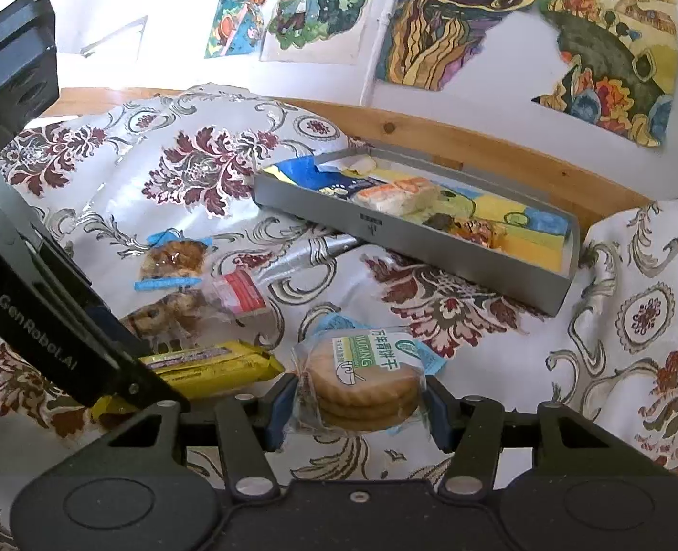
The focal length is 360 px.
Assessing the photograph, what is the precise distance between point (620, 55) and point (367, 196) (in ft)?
1.656

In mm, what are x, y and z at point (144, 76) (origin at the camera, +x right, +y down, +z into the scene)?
(-699, -718, 991)

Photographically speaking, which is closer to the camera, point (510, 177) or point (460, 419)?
point (460, 419)

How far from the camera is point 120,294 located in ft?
0.907

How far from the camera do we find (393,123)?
53.9cm

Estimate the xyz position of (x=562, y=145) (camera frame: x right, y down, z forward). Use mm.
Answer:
(350, -213, 461)

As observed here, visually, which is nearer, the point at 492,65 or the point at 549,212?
the point at 549,212

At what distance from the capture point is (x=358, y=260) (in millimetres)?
310

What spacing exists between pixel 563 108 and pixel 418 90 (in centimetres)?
25.5

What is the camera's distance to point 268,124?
482mm

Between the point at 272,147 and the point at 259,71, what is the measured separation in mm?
417

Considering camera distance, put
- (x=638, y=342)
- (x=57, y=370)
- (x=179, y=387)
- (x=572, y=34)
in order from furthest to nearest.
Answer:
(x=572, y=34), (x=638, y=342), (x=179, y=387), (x=57, y=370)

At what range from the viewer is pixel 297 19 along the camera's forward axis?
0.645m

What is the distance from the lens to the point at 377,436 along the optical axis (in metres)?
0.195

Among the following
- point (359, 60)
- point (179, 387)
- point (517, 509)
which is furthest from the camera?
point (359, 60)

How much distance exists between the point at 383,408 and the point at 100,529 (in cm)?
9.5

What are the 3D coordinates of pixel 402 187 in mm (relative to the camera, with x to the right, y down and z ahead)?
(71, -101, 394)

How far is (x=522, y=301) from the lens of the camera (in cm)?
26.0

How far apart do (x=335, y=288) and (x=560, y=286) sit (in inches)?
7.03

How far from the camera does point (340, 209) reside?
34.0 centimetres

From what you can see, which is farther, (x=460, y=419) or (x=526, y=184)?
(x=526, y=184)

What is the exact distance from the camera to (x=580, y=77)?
0.411 metres

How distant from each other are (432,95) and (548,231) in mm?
317
